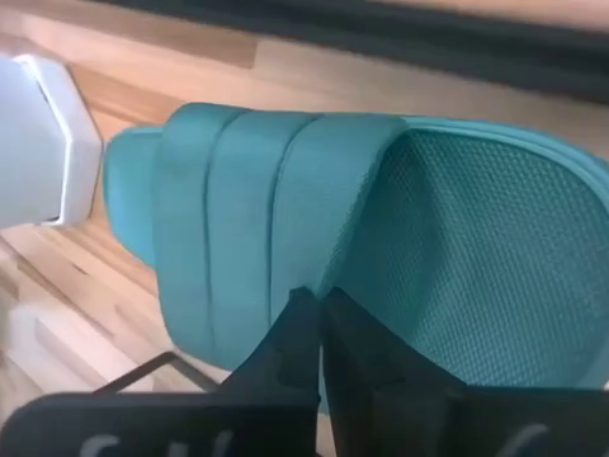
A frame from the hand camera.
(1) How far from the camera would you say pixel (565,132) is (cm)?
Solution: 15.2
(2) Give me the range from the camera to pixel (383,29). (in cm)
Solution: 16.3
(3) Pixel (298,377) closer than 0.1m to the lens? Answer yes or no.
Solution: yes
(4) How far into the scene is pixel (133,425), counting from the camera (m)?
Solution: 0.034
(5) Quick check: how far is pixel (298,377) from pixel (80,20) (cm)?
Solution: 30.8
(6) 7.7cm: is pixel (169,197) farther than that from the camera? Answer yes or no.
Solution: yes
